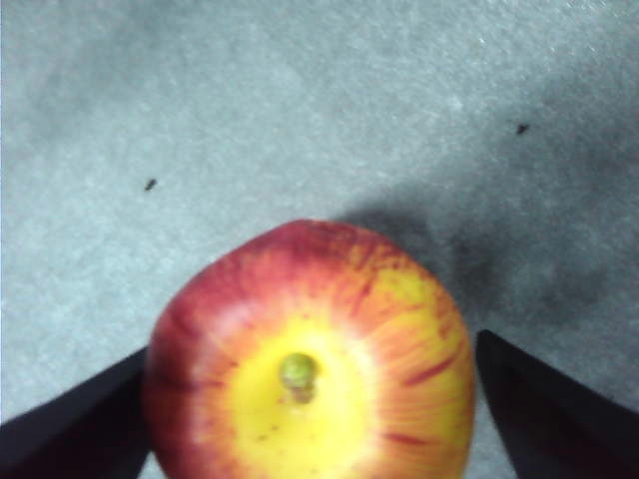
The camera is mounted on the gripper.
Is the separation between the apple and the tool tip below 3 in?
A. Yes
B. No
A
